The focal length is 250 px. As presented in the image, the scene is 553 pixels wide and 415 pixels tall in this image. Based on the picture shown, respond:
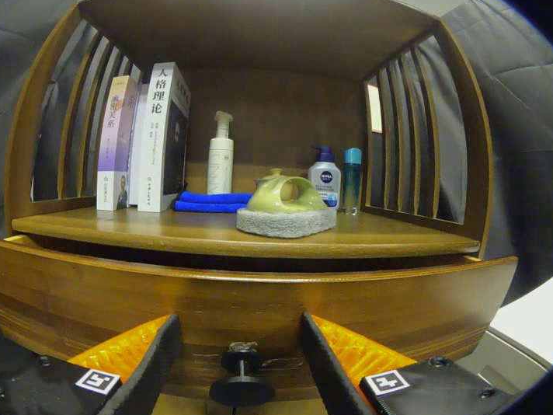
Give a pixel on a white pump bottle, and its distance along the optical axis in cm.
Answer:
(220, 158), 42.5 cm

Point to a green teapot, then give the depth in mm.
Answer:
[285,193], 254 mm

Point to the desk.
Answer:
(179, 234)

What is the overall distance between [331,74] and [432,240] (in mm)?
496

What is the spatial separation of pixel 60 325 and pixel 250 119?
0.535m

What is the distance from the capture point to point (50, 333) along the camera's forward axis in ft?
0.417

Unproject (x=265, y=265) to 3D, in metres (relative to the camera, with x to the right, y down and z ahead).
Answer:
(-0.008, 0.053, 0.200)

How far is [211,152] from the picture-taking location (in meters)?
0.431

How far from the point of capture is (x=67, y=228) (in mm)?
182

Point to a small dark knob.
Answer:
[241, 380]

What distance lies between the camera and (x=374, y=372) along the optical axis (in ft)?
0.262

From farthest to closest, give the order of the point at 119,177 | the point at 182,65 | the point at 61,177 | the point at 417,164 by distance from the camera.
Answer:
the point at 182,65, the point at 417,164, the point at 119,177, the point at 61,177

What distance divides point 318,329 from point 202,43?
1.768 ft

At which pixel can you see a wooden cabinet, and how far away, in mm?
(54, 162), 268 mm

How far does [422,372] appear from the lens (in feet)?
0.209

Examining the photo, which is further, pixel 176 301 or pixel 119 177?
pixel 119 177

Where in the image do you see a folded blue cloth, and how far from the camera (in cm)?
(210,199), 37.2 cm

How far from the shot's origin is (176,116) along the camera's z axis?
37.5cm

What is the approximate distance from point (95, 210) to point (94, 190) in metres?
0.088

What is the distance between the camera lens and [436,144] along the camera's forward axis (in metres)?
0.312

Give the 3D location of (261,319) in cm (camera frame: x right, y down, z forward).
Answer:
(-0.8, 8.1, 14.8)

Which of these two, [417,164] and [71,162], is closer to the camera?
[71,162]

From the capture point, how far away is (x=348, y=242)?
221 millimetres
